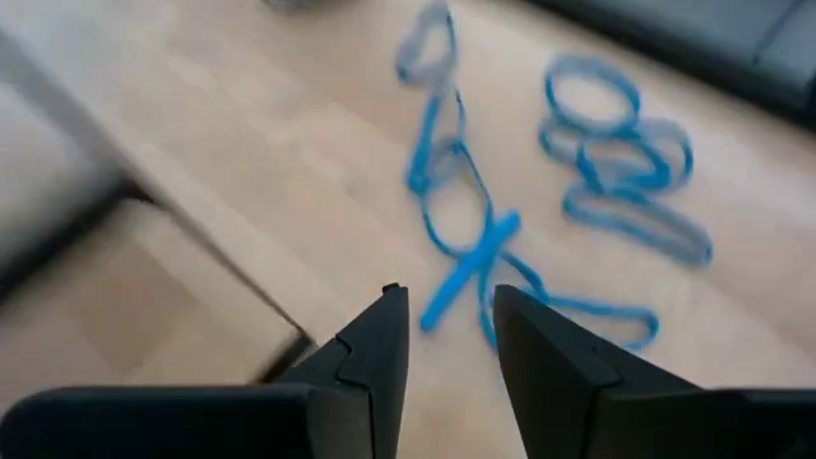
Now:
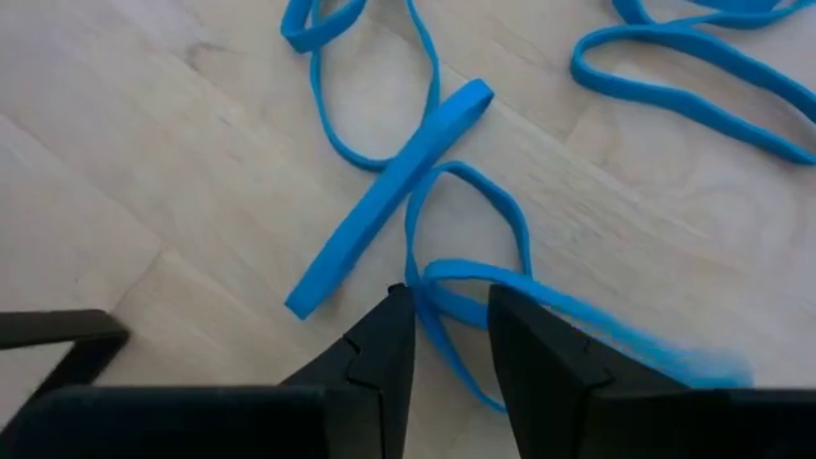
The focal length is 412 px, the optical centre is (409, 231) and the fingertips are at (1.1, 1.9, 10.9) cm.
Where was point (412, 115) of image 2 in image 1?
[478, 229]
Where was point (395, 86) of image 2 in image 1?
[468, 212]
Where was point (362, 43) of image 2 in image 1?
[448, 189]
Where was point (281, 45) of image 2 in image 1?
[400, 187]
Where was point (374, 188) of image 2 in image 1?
[461, 265]
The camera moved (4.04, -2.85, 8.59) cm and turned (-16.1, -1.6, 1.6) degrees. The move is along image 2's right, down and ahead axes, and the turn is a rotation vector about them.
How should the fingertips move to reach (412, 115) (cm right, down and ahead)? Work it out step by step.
Same point in image 1: (478, 229)
Lens distortion: small
Corrected for the turn = (478, 229) rotated by (16.1, 1.6, -1.6) degrees = (491, 107)
Disparity in x = 491 - 412 = 79 px
Pixels from centre = 491 - 409 = 82 px
Depth = (focal length * move right - pixels from centre * move ahead) / disparity = (412 * 4.04 - 82 * 8.59) / 79 = (1664.48 - 704.38) / 79 = 960.1 / 79 = 12.2 cm
Right of the camera = (x - centre x) * depth / focal length = (412 - 409) * 12.2 / 412 = 0.1 cm
Down from the camera = (y - centre y) * depth / focal length = (115 - 231) * 12.2 / 412 = -3.4 cm
Offset = (right, down, depth) - fingertips = (0.1, -3.4, 12.2) - (1.1, 1.9, 10.9) = (-1.0, -5.3, 1.3) cm
Would closing now pinch that exact spot? no
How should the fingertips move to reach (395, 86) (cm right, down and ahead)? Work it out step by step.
Same point in image 1: (468, 212)
Lens distortion: small
Corrected for the turn = (468, 212) rotated by (16.1, 1.6, -1.6) degrees = (481, 89)
Disparity in x = 481 - 395 = 86 px
Pixels from centre = 481 - 409 = 72 px
Depth = (focal length * move right - pixels from centre * move ahead) / disparity = (412 * 4.04 - 72 * 8.59) / 86 = (1664.48 - 618.48) / 86 = 1046 / 86 = 12.2 cm
Right of the camera = (x - centre x) * depth / focal length = (395 - 409) * 12.2 / 412 = -0.4 cm
Down from the camera = (y - centre y) * depth / focal length = (86 - 231) * 12.2 / 412 = -4.3 cm
Offset = (right, down, depth) - fingertips = (-0.4, -4.3, 12.2) - (1.1, 1.9, 10.9) = (-1.5, -6.2, 1.3) cm
Would closing now pinch that exact spot? no
